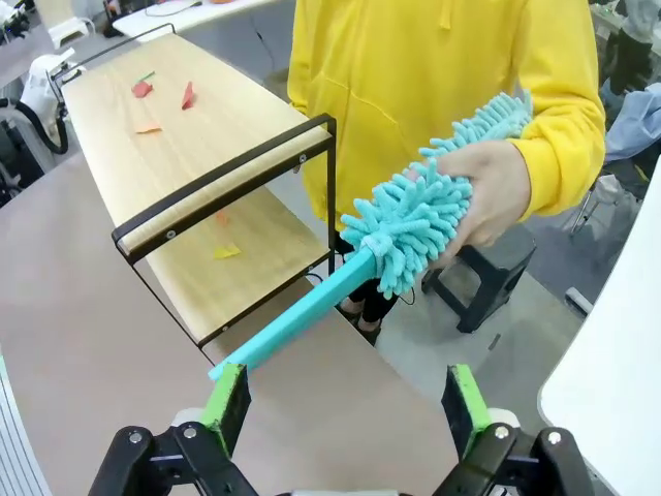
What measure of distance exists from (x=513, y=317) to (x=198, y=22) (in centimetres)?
194.6

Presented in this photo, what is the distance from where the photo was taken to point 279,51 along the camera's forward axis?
2.391 m

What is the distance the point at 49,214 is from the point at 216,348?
0.731m

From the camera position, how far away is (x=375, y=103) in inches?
19.96

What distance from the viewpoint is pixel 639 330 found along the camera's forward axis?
1.498 feet

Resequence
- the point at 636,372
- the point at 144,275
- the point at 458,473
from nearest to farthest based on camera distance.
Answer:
the point at 458,473, the point at 636,372, the point at 144,275

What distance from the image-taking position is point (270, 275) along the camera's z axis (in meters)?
0.466

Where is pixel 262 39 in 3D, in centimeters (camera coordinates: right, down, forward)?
(-45.2, -166.4, 249.4)

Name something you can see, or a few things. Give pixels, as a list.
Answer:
- teal duster (413,222)

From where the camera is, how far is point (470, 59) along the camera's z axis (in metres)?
0.392

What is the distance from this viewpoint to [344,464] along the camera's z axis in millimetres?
462

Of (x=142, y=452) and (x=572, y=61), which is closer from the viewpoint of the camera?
(x=142, y=452)

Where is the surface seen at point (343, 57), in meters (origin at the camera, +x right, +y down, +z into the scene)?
(0.031, -0.296, 0.498)

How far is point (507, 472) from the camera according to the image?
0.082 meters

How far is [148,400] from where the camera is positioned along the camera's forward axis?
1.806 ft

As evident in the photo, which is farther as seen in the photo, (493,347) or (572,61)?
(493,347)

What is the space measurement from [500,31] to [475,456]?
0.448 meters

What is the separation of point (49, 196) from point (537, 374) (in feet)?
6.089
